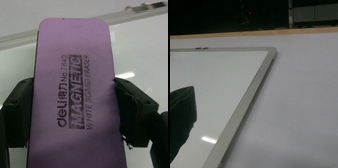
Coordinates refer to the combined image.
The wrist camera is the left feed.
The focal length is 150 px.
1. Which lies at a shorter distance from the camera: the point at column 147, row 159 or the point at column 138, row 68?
The point at column 147, row 159, it seems.
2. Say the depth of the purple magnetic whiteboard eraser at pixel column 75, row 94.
84 millimetres or so.
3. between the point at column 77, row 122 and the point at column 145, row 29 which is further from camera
the point at column 145, row 29
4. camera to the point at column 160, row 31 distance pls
About 194 millimetres from the camera.
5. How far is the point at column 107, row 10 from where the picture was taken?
It's 207 millimetres away.
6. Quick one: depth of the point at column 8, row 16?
Its depth is about 182 millimetres.
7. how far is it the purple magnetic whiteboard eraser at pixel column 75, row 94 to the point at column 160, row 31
Estimated: 159 millimetres.
